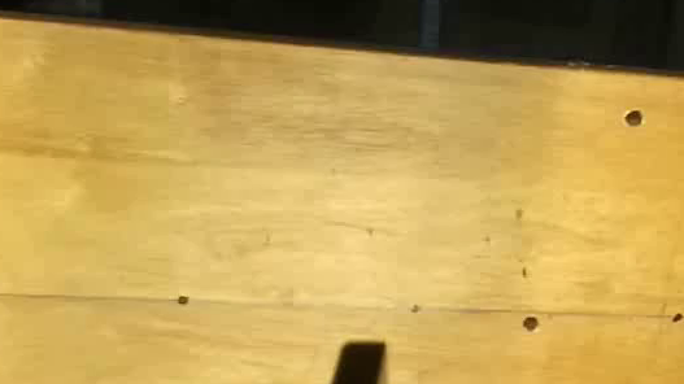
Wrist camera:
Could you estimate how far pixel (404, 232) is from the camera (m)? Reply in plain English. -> The range from the camera to pixel (404, 232) is 0.538 meters.
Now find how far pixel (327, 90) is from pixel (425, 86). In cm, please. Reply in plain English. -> Between pixel (425, 86) and pixel (327, 90), the distance is 5.2 centimeters.
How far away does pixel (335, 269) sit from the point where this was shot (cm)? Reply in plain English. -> Pixel (335, 269) is at a depth of 54.3 centimeters.
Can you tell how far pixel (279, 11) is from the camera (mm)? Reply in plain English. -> From the viewpoint of this photo, pixel (279, 11) is 1364 millimeters away.
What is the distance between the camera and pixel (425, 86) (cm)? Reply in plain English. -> From the lens, pixel (425, 86) is about 51.3 centimeters away.
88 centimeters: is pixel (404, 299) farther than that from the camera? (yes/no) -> no
